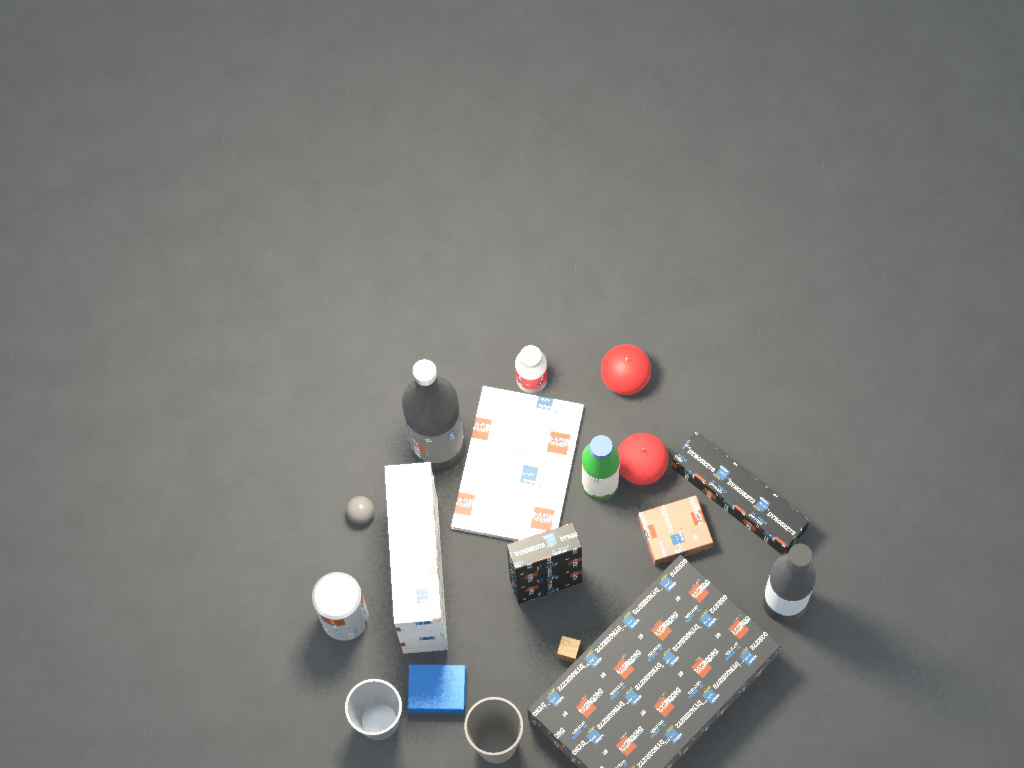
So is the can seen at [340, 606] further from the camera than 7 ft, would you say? yes
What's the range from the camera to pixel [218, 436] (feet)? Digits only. 10.2
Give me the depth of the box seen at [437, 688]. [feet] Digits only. 9.7
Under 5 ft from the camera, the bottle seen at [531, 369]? no
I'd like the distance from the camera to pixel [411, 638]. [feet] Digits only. 9.6
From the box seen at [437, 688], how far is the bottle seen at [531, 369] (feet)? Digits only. 1.5
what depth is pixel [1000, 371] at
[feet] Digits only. 10.2
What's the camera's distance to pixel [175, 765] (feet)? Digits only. 9.7
